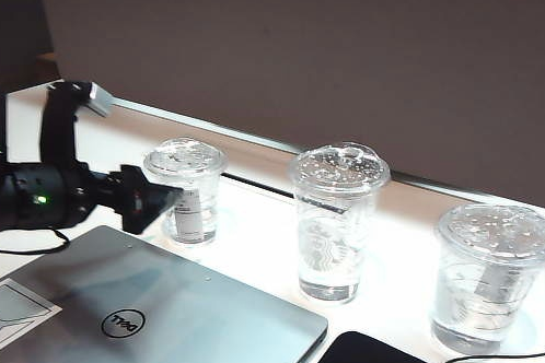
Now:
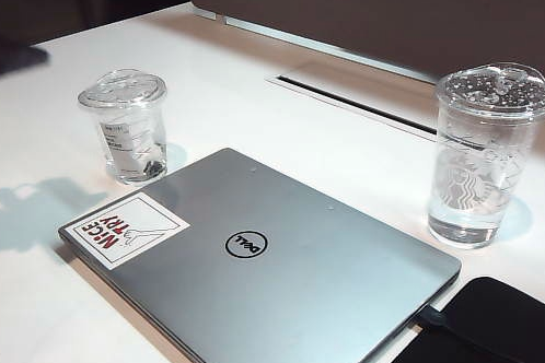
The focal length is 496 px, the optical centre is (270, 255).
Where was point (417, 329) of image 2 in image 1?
out of view
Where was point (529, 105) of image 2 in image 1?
[365, 180]
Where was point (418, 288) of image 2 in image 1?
[290, 349]
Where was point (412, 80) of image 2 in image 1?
[279, 151]
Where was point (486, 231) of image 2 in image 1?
[348, 287]
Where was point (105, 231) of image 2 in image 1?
out of view
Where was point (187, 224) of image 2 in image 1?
[59, 308]
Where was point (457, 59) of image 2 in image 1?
[316, 133]
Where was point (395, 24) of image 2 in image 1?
[259, 103]
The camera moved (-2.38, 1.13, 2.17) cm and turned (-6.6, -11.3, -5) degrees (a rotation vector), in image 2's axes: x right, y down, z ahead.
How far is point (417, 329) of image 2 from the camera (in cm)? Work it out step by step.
Match in image 1: out of view, so can't triangulate
Depth ≈ 41.0 cm
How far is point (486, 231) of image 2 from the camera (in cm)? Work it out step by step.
Match in image 1: (348, 287)
Lens distortion: small
With the camera's turn undone = (348, 287) rotated by (6.6, 11.3, 5) degrees = (452, 241)
Parallax in x = 452 − 486 = -34 px
Pixels from centre = 452 − 270 = 182 px
Depth = (focal length × move right − pixels from centre × move ahead) ÷ parallax = (496 × (-2.38) − 182 × 2.17) ÷ (-34) = (-1180.48 − 394.94) ÷ (-34) = -1575.42 ÷ (-34) = 46.3 cm
